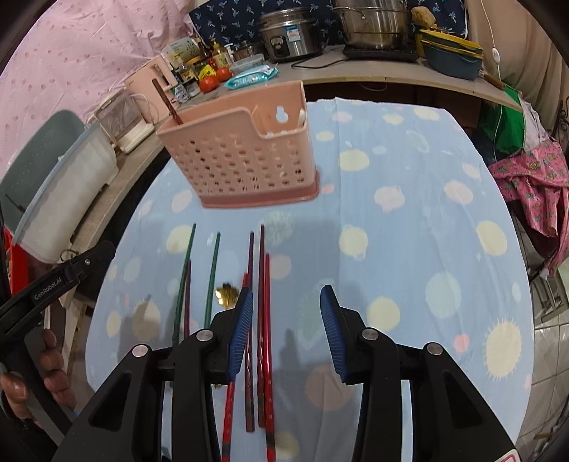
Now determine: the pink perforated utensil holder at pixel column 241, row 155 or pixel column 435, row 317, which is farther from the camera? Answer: pink perforated utensil holder at pixel column 241, row 155
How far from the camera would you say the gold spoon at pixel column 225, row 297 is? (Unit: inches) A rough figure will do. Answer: 9
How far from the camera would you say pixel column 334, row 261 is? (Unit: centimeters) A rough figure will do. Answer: 24
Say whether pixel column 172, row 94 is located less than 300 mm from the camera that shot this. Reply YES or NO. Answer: NO
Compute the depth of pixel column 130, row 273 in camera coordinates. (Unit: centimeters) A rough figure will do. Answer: 31
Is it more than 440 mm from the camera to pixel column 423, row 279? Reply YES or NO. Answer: NO
